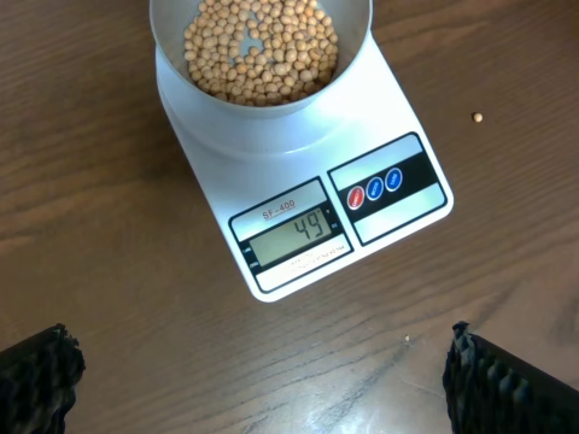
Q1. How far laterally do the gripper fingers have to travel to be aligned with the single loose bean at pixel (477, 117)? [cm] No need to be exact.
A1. 16 right

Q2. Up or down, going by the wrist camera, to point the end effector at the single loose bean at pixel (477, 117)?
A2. up

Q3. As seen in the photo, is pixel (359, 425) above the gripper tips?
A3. no

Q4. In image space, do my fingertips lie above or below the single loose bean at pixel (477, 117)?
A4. below

